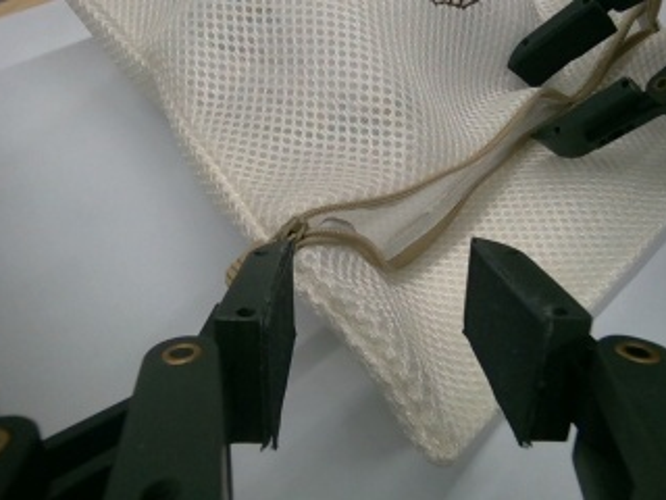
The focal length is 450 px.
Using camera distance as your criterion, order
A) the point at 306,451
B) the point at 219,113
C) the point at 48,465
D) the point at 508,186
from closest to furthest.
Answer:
1. the point at 48,465
2. the point at 306,451
3. the point at 219,113
4. the point at 508,186

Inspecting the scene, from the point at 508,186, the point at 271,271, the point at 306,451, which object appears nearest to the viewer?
the point at 271,271

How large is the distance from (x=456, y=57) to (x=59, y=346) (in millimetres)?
196

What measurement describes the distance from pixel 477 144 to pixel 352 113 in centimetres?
5.3

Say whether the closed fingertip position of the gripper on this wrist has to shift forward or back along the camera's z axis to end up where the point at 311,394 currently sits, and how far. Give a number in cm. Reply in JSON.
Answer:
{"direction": "forward", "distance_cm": 3.7}

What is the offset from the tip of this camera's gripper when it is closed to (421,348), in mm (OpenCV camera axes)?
(20, 26, 39)

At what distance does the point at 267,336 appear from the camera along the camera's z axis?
0.074 m

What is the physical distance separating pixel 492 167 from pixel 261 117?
0.323 feet

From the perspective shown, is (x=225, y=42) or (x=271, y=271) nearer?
(x=271, y=271)

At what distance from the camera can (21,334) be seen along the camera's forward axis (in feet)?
0.560

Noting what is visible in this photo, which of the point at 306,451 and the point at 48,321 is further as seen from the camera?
the point at 48,321

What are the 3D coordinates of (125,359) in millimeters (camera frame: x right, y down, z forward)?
(-74, 39, 162)

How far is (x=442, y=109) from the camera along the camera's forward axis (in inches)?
6.88

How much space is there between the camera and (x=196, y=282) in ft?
0.594

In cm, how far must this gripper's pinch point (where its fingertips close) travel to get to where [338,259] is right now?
1.7

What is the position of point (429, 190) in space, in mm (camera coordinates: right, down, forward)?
(35, -21, 162)

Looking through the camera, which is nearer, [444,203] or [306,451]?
[306,451]

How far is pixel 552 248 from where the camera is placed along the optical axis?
175 millimetres

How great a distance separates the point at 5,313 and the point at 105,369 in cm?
5.3

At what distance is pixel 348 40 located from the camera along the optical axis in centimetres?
16.5

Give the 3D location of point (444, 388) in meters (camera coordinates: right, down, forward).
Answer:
(0.036, 0.045, 0.146)

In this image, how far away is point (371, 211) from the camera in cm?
14.8

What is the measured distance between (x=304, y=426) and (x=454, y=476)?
4.8cm

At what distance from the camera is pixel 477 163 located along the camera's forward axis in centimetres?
17.7

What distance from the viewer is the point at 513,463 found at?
133mm

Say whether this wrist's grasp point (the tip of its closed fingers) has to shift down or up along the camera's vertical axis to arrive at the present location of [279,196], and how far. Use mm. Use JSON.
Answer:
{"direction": "up", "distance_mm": 24}

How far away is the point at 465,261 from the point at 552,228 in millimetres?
39
